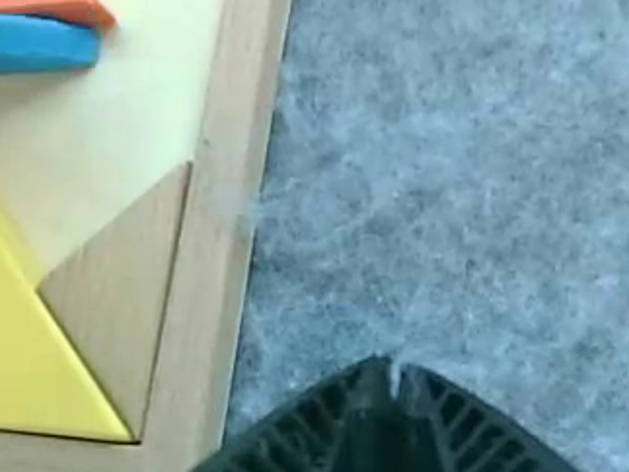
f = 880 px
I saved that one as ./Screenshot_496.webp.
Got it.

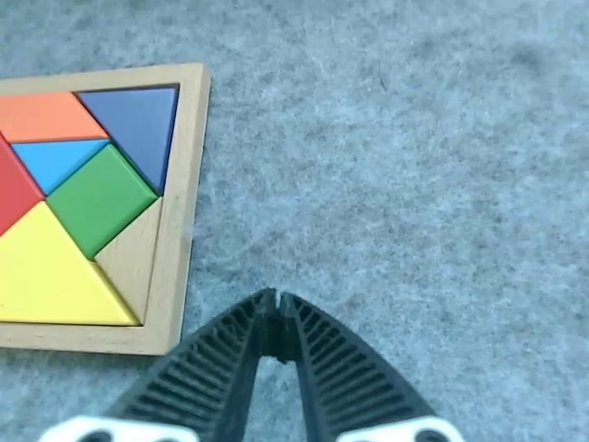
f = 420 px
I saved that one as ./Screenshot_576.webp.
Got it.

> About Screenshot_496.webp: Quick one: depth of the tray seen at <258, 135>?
0.162 m
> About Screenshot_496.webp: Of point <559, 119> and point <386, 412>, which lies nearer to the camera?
point <386, 412>
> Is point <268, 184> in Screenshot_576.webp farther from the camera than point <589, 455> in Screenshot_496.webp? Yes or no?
yes
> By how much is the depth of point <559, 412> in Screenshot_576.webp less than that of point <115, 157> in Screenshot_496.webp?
0.047 m
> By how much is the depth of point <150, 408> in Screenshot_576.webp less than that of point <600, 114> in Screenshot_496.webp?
0.063 m
